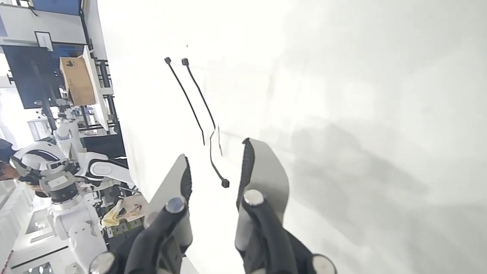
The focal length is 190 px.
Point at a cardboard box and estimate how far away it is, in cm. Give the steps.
Position in the image: (74, 68)
Opposite edges: (70, 57), (85, 105)
Size in the image = sqrt((85 - 70)^2 + (105 - 57)^2) = 50 px
Real size ≈ 37.1 cm
Depth = focal length * real size / size in the image = 190 * 37.1 / 50 = 141.0 cm
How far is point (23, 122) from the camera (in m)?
4.317
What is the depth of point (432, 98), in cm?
7.5
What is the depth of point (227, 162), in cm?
19.9
